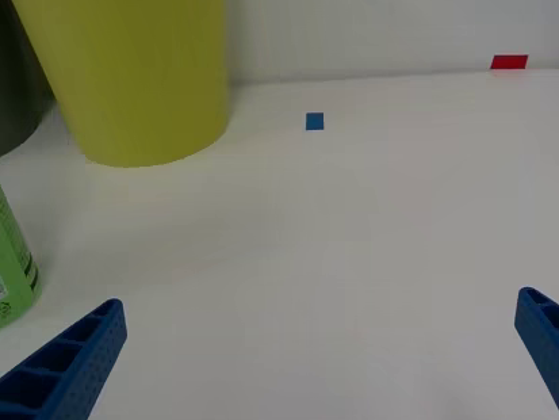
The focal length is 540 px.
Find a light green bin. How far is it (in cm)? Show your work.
Position in the image: (134, 33)
Endpoints: (24, 28), (226, 20)
Size in the image = √((226 - 24)² + (28 - 20)²) = 202 px
Actual size ≈ 17.2 cm
Distance from the camera = focal length × actual size / size in the image = 540 × 17.2 / 202 = 46.0 cm
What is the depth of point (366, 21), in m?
0.621
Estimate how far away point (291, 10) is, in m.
0.609
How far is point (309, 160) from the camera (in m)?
0.504
